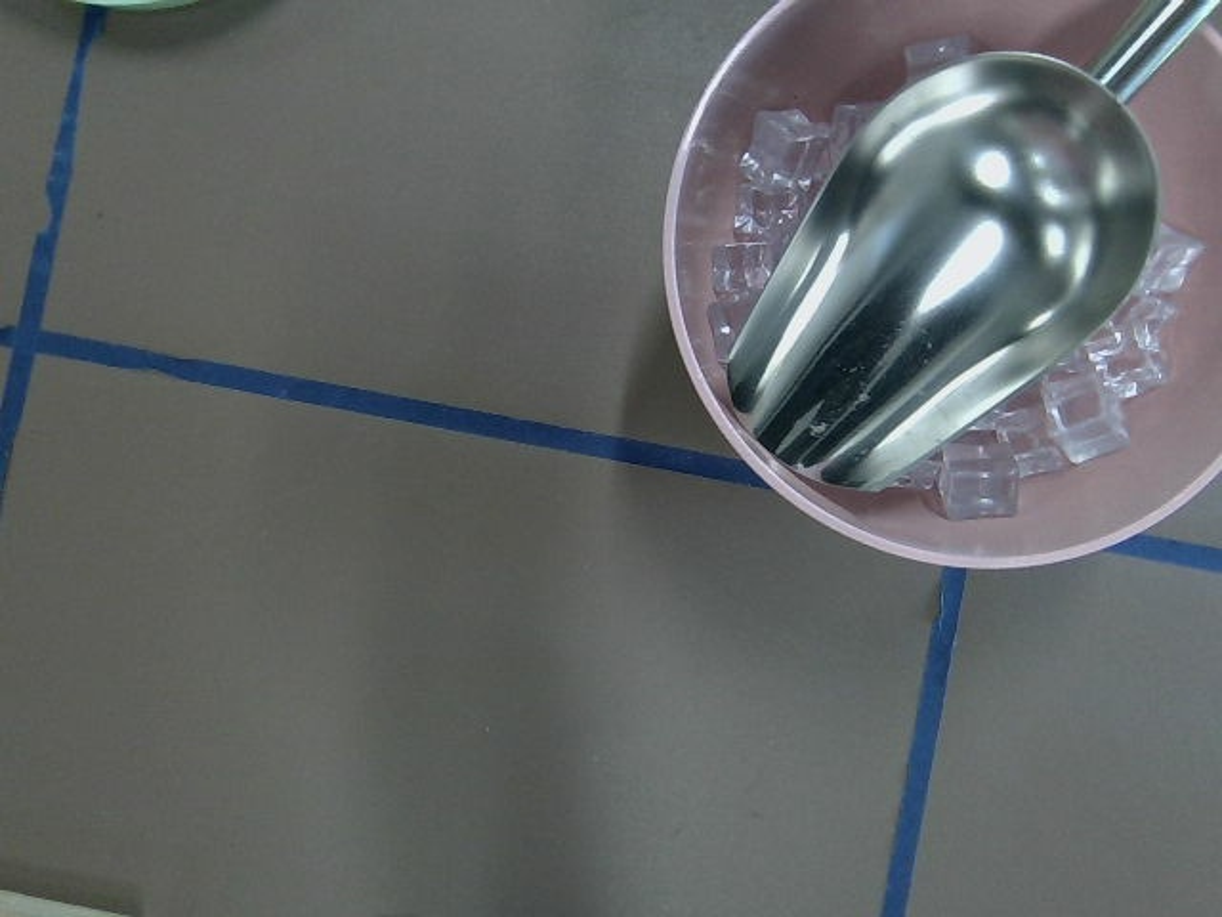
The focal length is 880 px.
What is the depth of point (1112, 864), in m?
0.367
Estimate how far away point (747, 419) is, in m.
0.308
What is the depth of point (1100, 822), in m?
0.367
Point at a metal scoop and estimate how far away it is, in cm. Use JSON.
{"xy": [982, 224], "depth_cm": 28.9}
